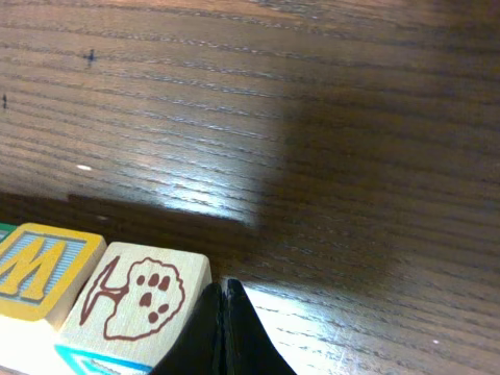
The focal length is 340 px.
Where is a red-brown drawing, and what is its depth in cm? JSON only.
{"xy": [150, 293], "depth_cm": 8.9}
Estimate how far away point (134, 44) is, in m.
0.10
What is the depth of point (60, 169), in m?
0.11
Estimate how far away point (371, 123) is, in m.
0.09
